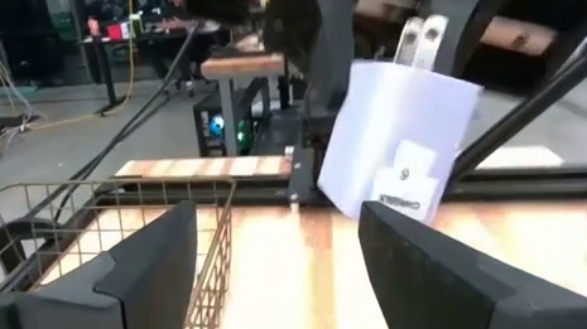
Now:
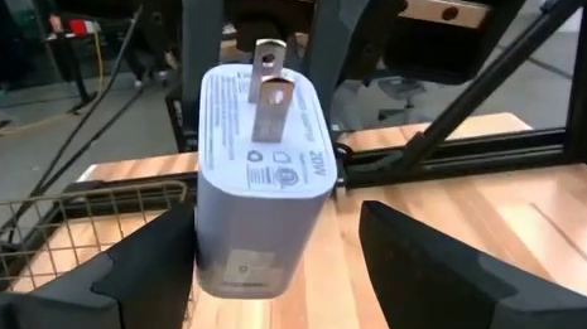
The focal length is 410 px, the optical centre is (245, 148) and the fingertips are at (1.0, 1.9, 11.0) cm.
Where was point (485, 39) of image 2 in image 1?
[550, 64]
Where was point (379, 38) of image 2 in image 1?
[465, 57]
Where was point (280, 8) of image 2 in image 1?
[372, 24]
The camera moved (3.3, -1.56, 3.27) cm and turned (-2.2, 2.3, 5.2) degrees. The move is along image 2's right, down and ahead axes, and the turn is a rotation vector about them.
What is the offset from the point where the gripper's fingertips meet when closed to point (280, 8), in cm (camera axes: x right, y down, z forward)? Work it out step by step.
In image 1: (372, 24)
Lens distortion: small
Without the rotation = (372, 24) rotated by (2.2, -2.3, -5.2) degrees = (343, -2)
Parallax in x = 343 - 280 = 63 px
Pixels from centre = 343 - 245 = 98 px
Depth = (focal length · move right - pixels from centre · move ahead) / parallax = (410 · 3.3 - 98 · 3.27) / 63 = (1353 - 320.46) / 63 = 1032.54 / 63 = 16.4 cm
Right of the camera = (x - centre x) · depth / focal length = (280 - 245) · 16.4 / 410 = 1.4 cm
Down from the camera = (y - centre y) · depth / focal length = (8 - 148) · 16.4 / 410 = -5.6 cm
Offset = (right, down, depth) - fingertips = (1.4, -5.6, 16.4) - (1.0, 1.9, 11.0) = (0.4, -7.5, 5.4) cm
Would the fingertips close on that exact spot? no
